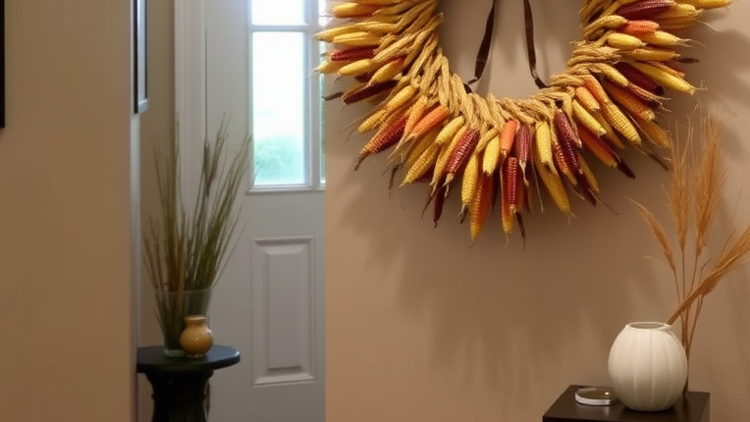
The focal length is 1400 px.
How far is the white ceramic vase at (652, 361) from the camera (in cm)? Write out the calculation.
Opposite edges: (647, 321), (647, 412)
Actual size ≈ 18.4 cm
Size in pixels = 412 - 321 = 91 px
Distance = focal length * actual size / size in pixels = 1400 * 18.4 / 91 = 283.1 cm
